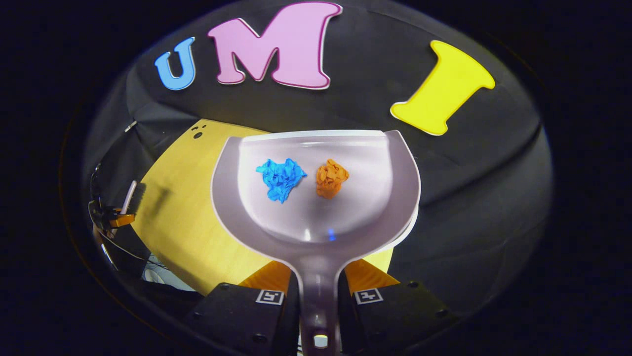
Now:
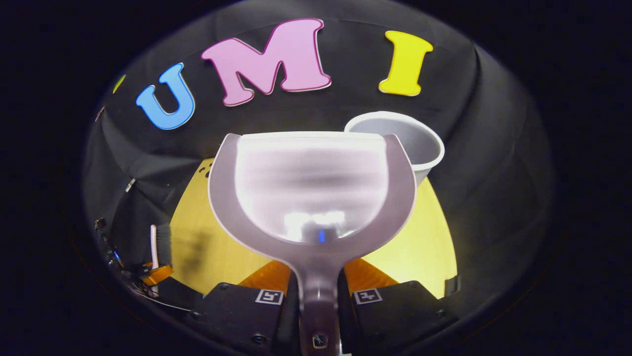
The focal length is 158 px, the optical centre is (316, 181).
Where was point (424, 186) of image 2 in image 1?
hidden
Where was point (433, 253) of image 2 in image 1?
hidden
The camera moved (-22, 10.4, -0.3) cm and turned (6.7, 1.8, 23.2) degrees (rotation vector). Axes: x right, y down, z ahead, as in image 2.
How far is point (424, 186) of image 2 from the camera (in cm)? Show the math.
In image 1: hidden, so can't triangulate
Depth ≈ 48.3 cm
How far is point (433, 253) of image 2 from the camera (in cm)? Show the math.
In image 1: hidden, so can't triangulate
Depth ≈ 31.8 cm
